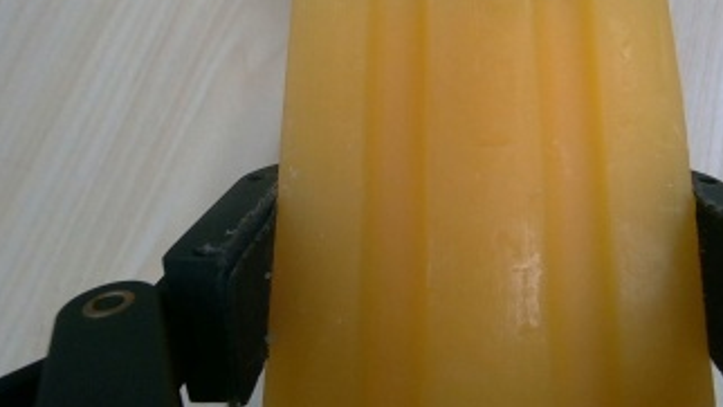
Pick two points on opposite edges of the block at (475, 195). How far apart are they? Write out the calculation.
True size: about 6.7 cm
Edges: (279, 195), (692, 195)
Size in the image = 692 - 279 = 413 px
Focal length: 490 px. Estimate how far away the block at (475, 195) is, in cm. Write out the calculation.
Depth = focal length * true size / size in the image = 490 * 6.7 / 413 = 7.9 cm
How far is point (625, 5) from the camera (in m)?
0.084
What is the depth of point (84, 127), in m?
0.186
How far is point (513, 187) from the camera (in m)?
0.077
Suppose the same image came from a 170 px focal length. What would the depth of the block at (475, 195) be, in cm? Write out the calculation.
Depth = focal length * true size / size in the image = 170 * 6.7 / 413 = 2.8 cm
